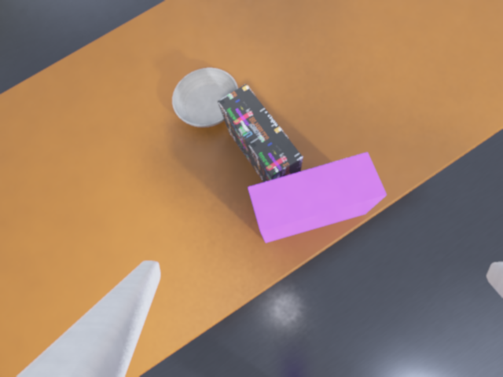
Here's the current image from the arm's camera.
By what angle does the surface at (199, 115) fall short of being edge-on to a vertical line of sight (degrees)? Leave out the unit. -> 90
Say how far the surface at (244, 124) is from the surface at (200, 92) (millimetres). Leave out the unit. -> 154
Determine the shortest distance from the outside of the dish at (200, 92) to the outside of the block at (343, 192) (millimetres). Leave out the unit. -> 129
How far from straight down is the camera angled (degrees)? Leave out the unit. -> 19
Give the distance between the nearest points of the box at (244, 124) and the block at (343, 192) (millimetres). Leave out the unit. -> 5
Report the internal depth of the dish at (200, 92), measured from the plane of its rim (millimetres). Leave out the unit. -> 20
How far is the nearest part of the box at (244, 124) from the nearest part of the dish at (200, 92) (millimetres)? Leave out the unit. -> 10
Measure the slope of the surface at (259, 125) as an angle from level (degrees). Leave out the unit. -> 0
